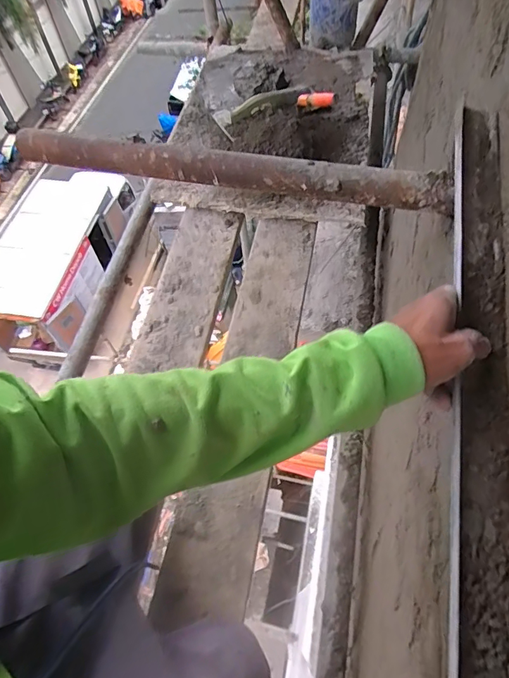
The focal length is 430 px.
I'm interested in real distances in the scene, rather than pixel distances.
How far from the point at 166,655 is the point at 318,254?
2.020 meters

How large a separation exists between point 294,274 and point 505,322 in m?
0.690

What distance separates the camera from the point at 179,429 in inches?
11.04

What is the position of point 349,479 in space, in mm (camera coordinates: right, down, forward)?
(189, 280, 862)

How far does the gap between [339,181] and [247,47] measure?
124.4cm

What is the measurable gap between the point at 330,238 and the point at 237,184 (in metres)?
1.868

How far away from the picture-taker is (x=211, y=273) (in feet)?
3.388

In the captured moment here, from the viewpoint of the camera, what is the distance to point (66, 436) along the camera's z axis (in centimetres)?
26.1

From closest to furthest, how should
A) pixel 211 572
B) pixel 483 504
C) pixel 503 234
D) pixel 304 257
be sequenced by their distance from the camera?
1. pixel 483 504
2. pixel 503 234
3. pixel 211 572
4. pixel 304 257

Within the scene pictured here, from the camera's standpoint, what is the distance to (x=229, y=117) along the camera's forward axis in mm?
1253

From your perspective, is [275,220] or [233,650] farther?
[275,220]

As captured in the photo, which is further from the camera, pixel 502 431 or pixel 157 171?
pixel 157 171

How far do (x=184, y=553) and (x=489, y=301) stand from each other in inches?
23.62

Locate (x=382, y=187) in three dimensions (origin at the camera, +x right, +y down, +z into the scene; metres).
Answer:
(0.162, -0.193, 0.549)

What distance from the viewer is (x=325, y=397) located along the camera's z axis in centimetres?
27.8

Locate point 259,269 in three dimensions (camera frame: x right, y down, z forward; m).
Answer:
(0.013, -0.165, 1.018)

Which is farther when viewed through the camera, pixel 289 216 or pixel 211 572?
pixel 289 216

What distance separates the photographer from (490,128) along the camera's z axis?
1.385 ft

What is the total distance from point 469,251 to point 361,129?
1.008 meters

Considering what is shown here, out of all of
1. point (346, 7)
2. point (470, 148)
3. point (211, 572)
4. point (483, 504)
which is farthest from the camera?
point (346, 7)

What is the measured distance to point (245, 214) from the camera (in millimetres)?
1106

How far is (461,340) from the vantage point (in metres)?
0.286

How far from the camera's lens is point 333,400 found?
0.911 ft
